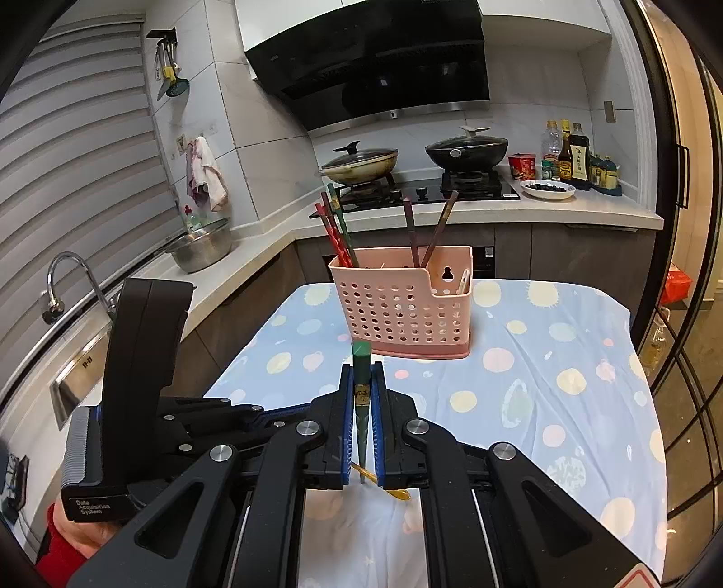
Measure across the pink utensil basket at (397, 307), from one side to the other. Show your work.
Real span ≈ 15.9 cm
Edge pixels: (400, 247), (400, 356)
Span in the image = 356 − 247 = 109 px
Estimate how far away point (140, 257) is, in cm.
91.0
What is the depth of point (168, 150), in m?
0.908
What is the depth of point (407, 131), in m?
1.141
